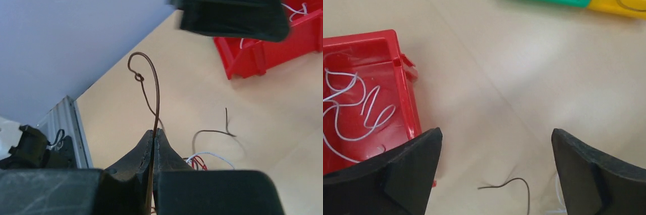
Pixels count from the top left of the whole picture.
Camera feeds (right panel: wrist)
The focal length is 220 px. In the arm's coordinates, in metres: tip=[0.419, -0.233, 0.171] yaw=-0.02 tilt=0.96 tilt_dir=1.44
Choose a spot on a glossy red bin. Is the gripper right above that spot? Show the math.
Glossy red bin: at (407, 100)
Going straight down, the gripper lands at: (483, 127)
Gap right in the image ≈ -0.080 m
Gap up in the image ≈ 0.029 m
Image right, in the arm's axes = (cos(yaw), sin(yaw)) = (cos(-0.02), sin(-0.02)) = (1.000, -0.020)
Image up, in the arm's axes = (-sin(yaw), cos(yaw)) = (0.020, 1.000)
Move = gap right × image right + gap up × image up = -0.080 × (1.000, -0.020) + 0.029 × (0.020, 1.000) = (-0.079, 0.031) m
New position = tip + move = (0.419, -0.233) + (-0.079, 0.031) = (0.340, -0.202) m
Distance to move = √((-0.079)² + 0.031²) = 0.085 m
Lined up (within 0.02 m)? 0.085 ≥ 0.02, so no
